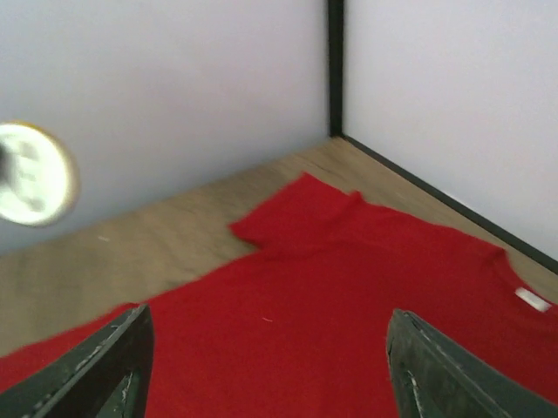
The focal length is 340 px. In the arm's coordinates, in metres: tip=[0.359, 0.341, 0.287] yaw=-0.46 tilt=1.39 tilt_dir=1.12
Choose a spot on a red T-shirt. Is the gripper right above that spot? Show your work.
Red T-shirt: at (277, 335)
Where the gripper would land: below the image
Error right in the image ≈ -0.027 m
Error up in the image ≈ 0.173 m
Image right, in the arm's axes = (cos(yaw), sin(yaw)) = (cos(-0.46), sin(-0.46)) = (0.896, -0.444)
Image up, in the arm's axes = (-sin(yaw), cos(yaw)) = (0.444, 0.896)
Move = error right × image right + error up × image up = -0.027 × (0.896, -0.444) + 0.173 × (0.444, 0.896) = (0.053, 0.167) m
Goal = tip + move = (0.359, 0.341) + (0.053, 0.167) = (0.412, 0.508) m
Distance to move = √(0.053² + 0.167²) = 0.175 m
Lined up (within 0.02 m)? 0.175 ≥ 0.02, so no
